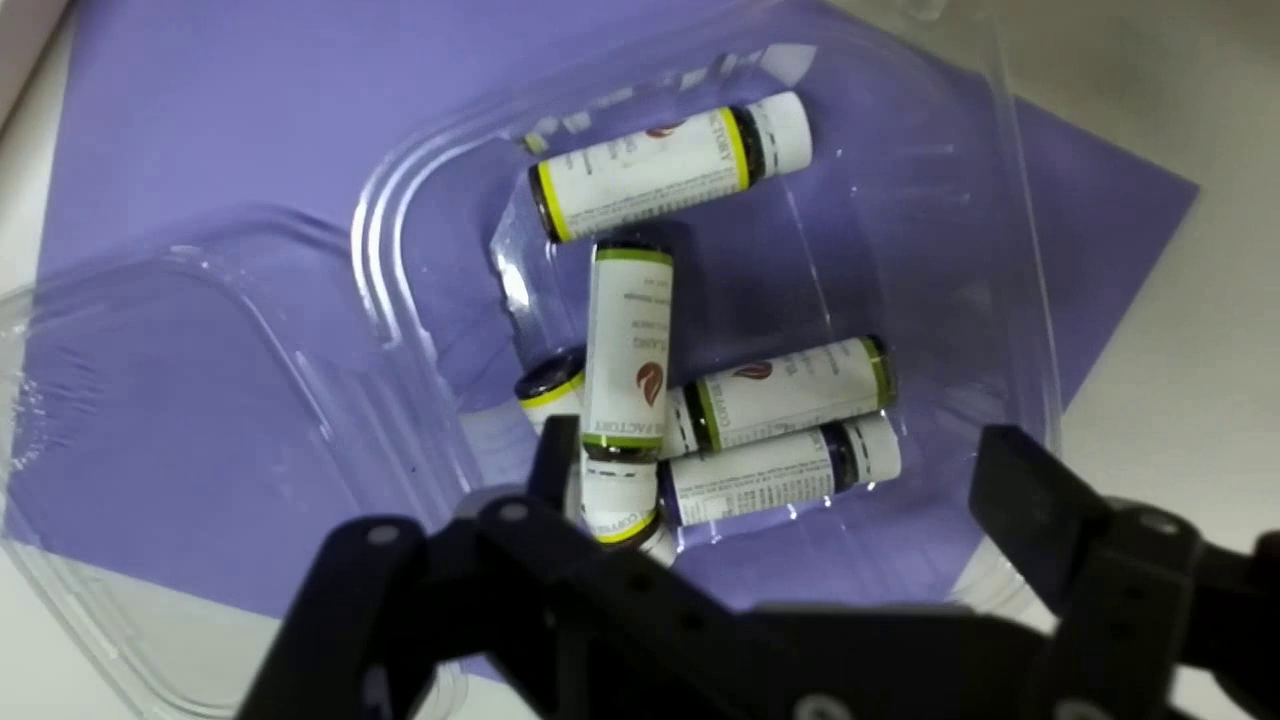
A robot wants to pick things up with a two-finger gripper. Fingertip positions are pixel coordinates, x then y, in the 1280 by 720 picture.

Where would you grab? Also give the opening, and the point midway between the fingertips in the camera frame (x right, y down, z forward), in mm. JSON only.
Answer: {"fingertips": [[701, 317], [742, 537]], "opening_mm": 81, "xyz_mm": [26, 23, 242]}

